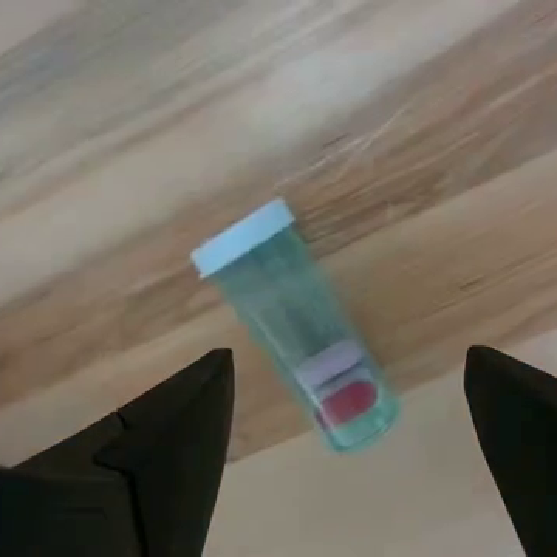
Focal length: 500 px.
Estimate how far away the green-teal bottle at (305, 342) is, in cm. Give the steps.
Physical span ≈ 6.8 cm
Edges: (234, 224), (366, 443)
Span in the image = √((366 − 234)² + (443 − 224)²) = 256 px
Depth = focal length × physical span / span in the image = 500 × 6.8 / 256 = 13.3 cm
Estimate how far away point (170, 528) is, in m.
0.070
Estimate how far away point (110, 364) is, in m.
0.148
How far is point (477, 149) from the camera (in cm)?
12.8
